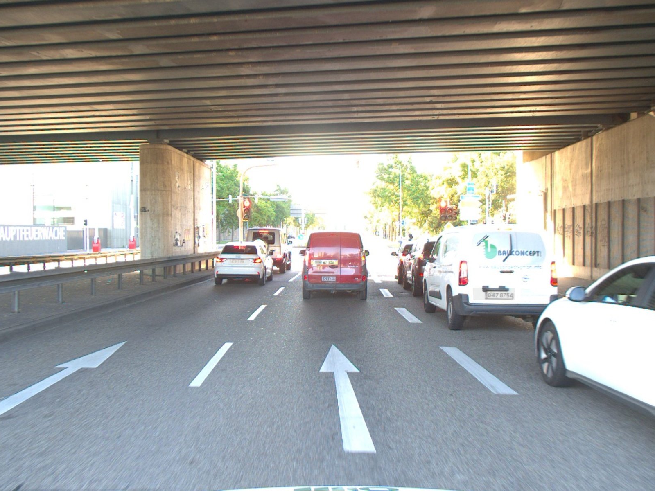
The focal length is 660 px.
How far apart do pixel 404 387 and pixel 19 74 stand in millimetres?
11995

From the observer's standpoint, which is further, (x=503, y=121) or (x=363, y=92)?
(x=503, y=121)

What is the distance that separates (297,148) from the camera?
28478mm

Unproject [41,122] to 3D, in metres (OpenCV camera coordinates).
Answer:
(-9.22, -3.79, 21.11)

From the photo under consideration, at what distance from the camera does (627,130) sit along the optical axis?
1951 centimetres

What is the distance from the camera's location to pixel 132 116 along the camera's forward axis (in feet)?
67.2

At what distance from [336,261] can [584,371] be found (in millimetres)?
10939

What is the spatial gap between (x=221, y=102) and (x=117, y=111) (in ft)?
11.6

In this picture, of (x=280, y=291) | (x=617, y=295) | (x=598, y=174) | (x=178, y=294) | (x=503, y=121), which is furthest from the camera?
(x=503, y=121)

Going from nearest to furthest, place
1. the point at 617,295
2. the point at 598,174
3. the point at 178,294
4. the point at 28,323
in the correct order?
1. the point at 617,295
2. the point at 28,323
3. the point at 178,294
4. the point at 598,174

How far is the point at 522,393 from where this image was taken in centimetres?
700

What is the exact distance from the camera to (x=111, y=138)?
25800 mm

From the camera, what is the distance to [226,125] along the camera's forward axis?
21988 mm

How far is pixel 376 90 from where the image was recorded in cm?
1705

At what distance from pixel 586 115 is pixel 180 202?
1538cm

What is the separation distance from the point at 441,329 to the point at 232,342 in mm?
4104

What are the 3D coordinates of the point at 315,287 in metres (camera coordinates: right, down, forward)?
(-0.33, 1.07, 17.37)

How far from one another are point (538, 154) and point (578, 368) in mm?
25191

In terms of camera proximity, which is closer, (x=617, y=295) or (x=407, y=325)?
(x=617, y=295)

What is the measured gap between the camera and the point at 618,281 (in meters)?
6.31

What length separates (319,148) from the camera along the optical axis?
93.4 feet

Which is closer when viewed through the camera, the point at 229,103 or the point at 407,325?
the point at 407,325

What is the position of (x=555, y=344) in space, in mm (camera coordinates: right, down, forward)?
(2537, 1049, 7421)
